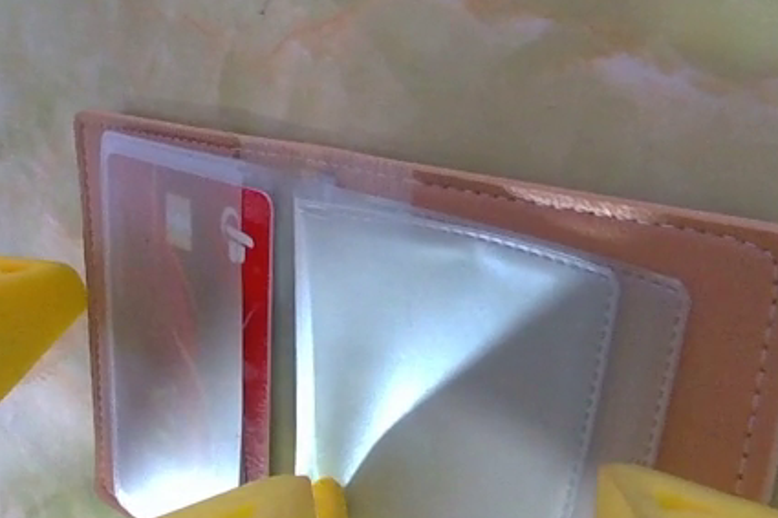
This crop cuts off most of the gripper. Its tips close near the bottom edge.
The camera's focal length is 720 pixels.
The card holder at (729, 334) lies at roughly 0.094m from the camera.
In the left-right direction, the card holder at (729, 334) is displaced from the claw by 0.037m right.
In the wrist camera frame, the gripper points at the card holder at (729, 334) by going up.
